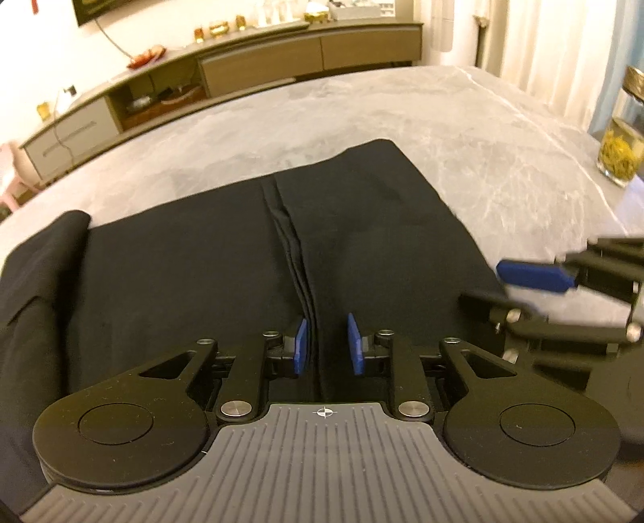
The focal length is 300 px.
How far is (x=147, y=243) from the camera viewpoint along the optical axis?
23.4 centimetres

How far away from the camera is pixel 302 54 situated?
4.278ft

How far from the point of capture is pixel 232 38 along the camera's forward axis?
1.180 meters

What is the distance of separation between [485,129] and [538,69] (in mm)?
1746

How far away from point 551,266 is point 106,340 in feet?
0.978

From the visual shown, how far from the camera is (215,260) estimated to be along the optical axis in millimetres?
214

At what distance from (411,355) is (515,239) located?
0.598ft

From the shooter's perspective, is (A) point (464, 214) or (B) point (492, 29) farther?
(B) point (492, 29)

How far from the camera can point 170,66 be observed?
4.269 ft

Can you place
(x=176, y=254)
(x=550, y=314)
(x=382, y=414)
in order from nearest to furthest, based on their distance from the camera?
1. (x=382, y=414)
2. (x=550, y=314)
3. (x=176, y=254)

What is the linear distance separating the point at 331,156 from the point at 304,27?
4.703ft

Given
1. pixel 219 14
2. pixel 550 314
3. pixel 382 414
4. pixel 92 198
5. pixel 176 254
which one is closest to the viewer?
pixel 382 414

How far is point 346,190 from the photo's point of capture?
247 mm

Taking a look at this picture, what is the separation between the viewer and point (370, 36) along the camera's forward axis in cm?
132.6

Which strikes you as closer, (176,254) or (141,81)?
(176,254)

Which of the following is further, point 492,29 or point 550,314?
point 492,29

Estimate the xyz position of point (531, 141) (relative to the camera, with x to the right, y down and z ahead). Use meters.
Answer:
(0.269, -0.152, 0.309)

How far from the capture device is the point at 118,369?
14.9 cm

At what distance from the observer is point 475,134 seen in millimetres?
315

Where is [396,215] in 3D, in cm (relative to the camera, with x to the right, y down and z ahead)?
(5.1, -3.0, 21.6)

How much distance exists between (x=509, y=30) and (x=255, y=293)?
7.292 feet

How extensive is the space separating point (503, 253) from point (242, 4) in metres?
1.918

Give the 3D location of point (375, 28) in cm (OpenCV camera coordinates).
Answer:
(27.2, -127.1, 131.2)
